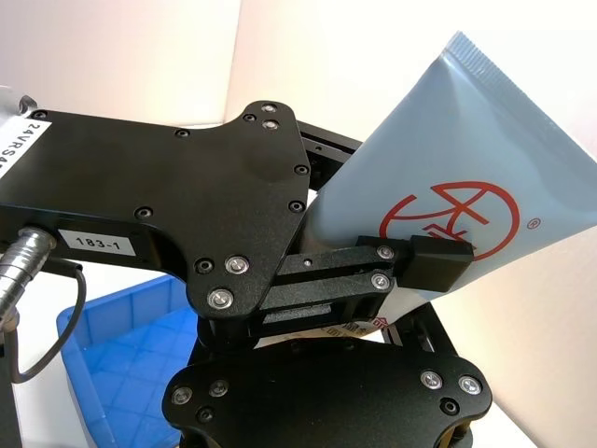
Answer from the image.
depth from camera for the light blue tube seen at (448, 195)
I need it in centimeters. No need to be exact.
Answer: ~10 cm.
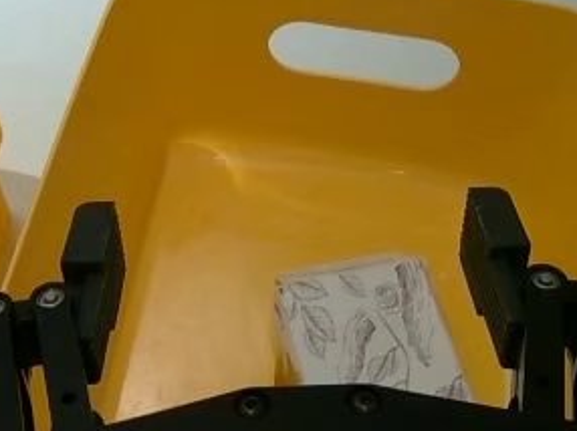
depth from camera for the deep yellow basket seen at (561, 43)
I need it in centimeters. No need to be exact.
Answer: ~31 cm.
